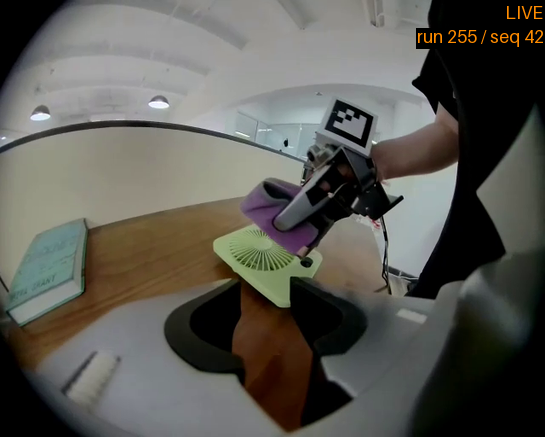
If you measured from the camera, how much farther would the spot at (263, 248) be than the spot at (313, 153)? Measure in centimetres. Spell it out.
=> Five centimetres.
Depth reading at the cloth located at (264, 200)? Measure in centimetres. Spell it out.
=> Fifteen centimetres.
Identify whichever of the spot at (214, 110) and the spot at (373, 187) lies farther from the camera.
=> The spot at (214, 110).
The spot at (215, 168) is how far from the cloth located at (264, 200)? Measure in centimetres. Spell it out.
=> Forty-one centimetres.
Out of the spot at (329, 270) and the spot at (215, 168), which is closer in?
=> The spot at (329, 270).
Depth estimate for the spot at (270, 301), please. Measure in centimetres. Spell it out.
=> Sixteen centimetres.
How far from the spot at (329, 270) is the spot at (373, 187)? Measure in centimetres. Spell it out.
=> Eighteen centimetres.
